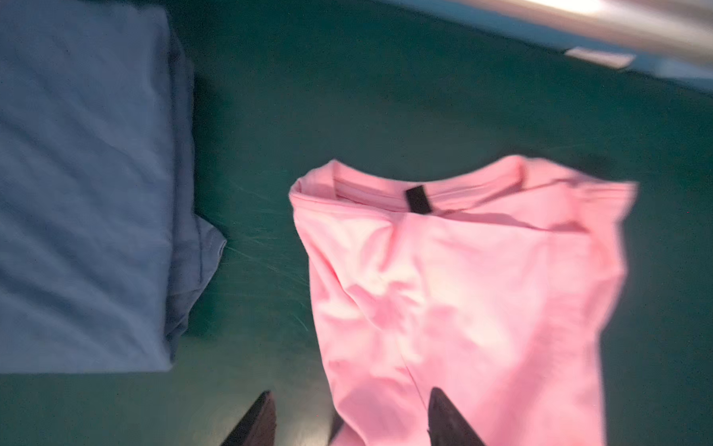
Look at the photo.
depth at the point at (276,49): 22.1 cm
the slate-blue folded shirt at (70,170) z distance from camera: 15.8 cm
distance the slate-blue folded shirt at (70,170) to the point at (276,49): 16.0 cm
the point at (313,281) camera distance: 20.8 cm
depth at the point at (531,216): 20.6 cm
